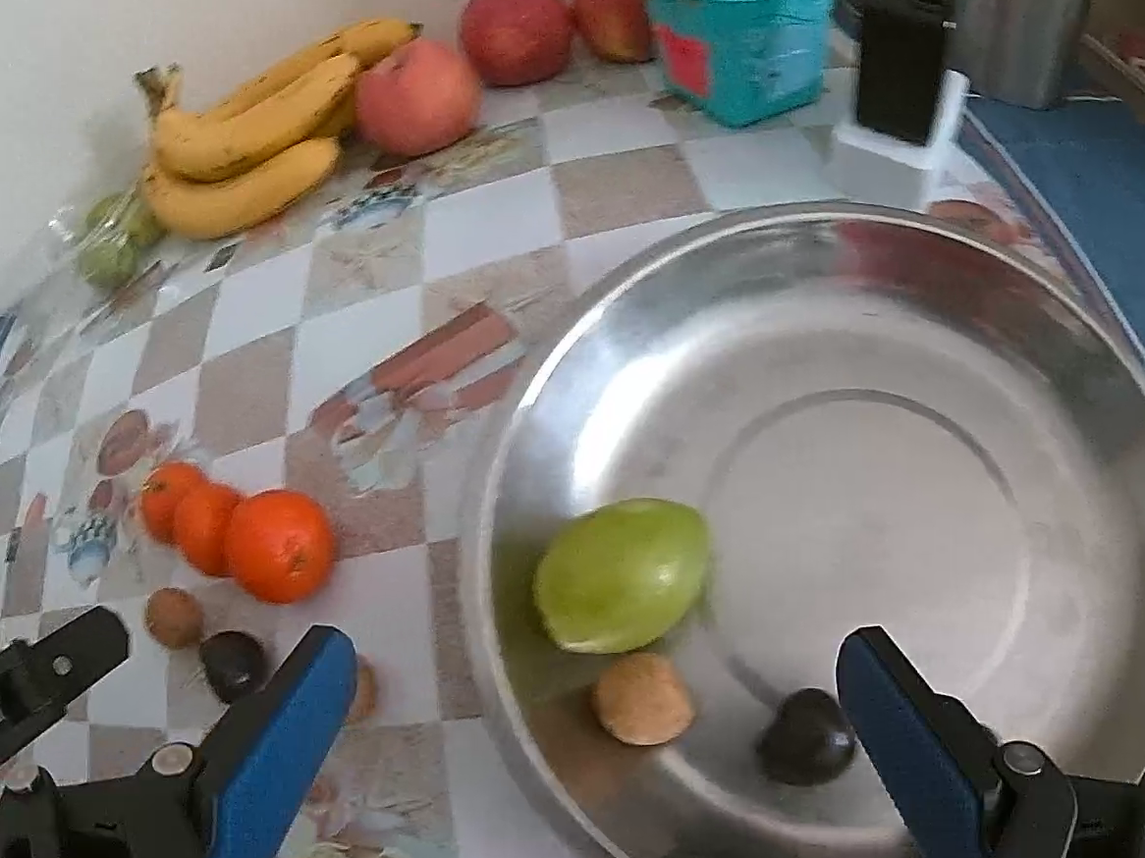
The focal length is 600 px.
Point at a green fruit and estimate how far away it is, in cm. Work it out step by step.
Location: (620, 575)
Edge pixels: (536, 605), (708, 548)
Apparent size = sqrt((708 - 536)^2 + (605 - 548)^2) = 181 px
Physical size: about 4.8 cm
Depth = focal length * physical size / apparent size = 600 * 4.8 / 181 = 15.9 cm
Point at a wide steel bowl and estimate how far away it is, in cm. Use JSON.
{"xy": [902, 433], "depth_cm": 18.5}
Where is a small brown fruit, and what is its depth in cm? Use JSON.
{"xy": [641, 695], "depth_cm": 14.8}
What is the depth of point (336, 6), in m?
0.32
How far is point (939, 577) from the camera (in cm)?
16.2
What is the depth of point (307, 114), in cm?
28.1
